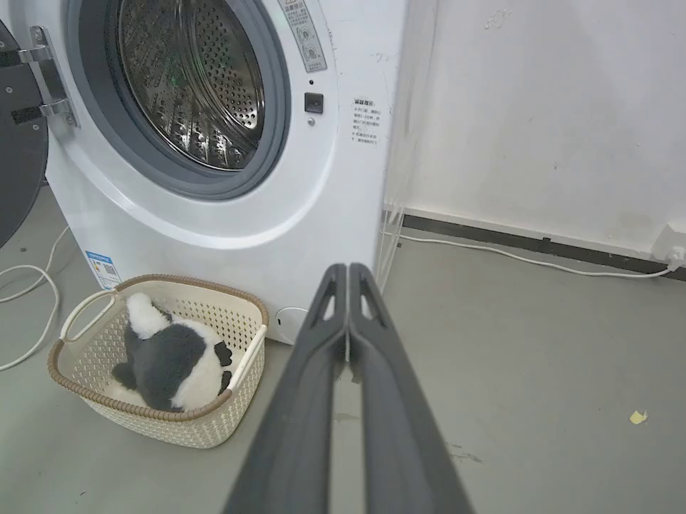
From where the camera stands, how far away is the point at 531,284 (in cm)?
88.8

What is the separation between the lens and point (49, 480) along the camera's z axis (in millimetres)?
504

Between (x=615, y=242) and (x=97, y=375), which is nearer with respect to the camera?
(x=97, y=375)

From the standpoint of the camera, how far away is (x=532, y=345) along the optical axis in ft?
2.438

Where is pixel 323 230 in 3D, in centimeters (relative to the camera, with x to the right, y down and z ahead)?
(-2.8, -3.8, 49.0)

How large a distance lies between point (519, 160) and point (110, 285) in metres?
0.998

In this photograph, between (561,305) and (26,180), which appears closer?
(26,180)

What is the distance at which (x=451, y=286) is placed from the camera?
878 millimetres

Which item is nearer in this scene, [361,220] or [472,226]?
[361,220]

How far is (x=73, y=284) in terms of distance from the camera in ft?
2.738

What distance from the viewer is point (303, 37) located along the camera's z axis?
0.370m

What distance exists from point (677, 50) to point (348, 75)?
29.41 inches

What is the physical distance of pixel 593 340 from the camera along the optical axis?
29.75 inches

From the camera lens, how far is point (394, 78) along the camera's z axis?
0.351m

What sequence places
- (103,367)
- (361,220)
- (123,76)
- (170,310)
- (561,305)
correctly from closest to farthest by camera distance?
(361,220)
(123,76)
(103,367)
(170,310)
(561,305)

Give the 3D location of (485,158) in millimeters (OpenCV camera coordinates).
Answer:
(358, -250, 878)

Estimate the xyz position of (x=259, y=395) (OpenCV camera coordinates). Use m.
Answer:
(-0.151, 0.247, 0.625)

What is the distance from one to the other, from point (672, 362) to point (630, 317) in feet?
0.410

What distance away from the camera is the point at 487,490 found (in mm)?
527

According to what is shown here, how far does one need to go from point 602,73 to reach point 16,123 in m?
1.052

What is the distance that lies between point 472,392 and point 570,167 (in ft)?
1.932

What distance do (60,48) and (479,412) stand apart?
87.5 centimetres

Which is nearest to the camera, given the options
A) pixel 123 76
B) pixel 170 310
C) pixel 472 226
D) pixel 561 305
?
pixel 123 76
